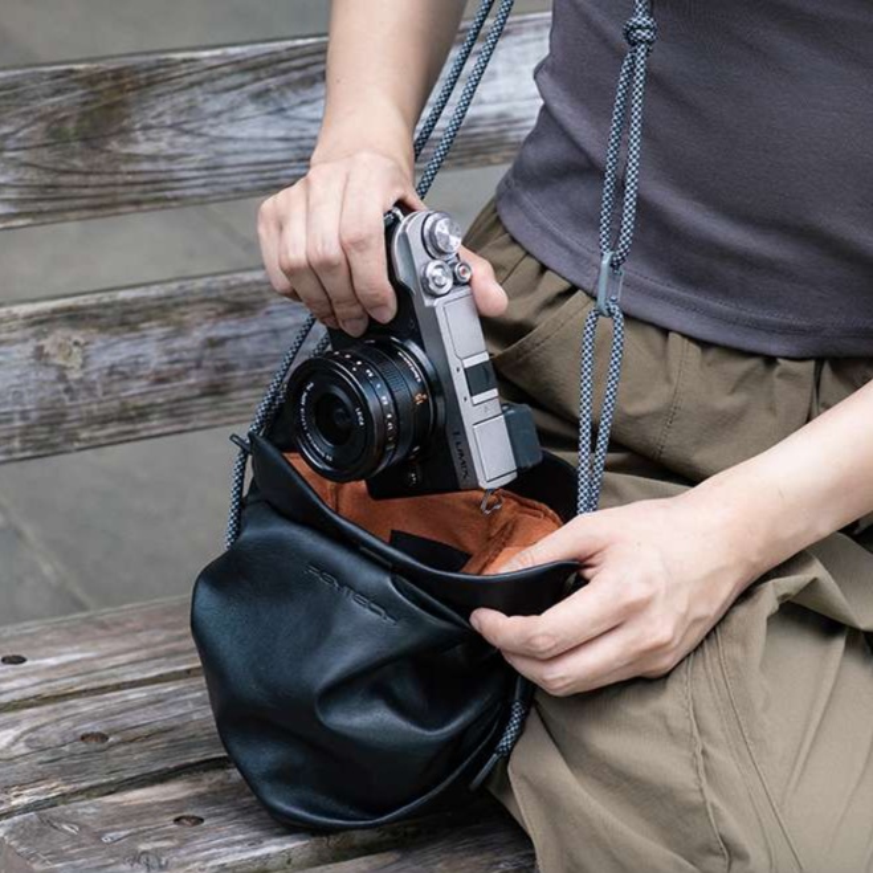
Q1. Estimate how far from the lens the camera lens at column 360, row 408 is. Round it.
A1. 112 cm

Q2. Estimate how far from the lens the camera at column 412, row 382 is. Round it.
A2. 114 cm

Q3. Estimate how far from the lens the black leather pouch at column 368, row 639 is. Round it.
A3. 113 cm

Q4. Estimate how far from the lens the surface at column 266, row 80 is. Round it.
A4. 149 cm

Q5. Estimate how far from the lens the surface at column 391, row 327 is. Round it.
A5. 117 cm

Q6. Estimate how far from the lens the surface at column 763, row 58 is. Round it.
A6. 116 cm

